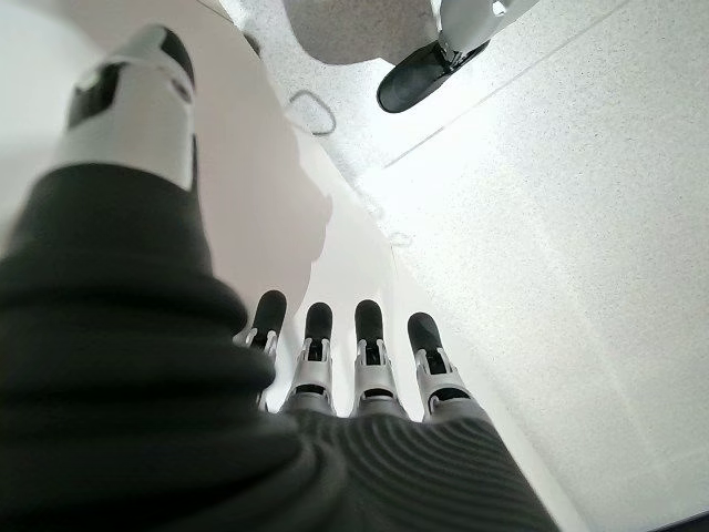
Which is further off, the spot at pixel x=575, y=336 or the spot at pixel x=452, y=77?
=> The more distant is the spot at pixel x=575, y=336.
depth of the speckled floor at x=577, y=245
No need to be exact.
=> Depth: 62cm.
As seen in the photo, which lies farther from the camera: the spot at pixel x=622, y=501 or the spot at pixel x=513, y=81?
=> Probably the spot at pixel x=622, y=501.
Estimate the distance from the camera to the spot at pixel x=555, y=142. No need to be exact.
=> Roughly 55cm from the viewpoint.
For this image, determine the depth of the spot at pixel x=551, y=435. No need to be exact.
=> 82cm or so.
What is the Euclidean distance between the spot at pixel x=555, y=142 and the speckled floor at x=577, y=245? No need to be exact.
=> About 20cm, straight-line.
